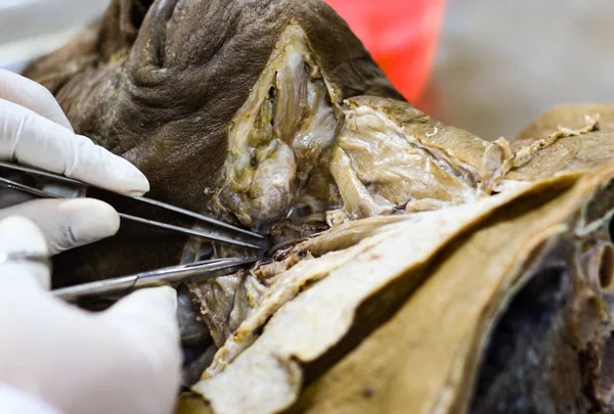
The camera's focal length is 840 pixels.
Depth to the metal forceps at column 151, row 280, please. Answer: around 35.2 cm
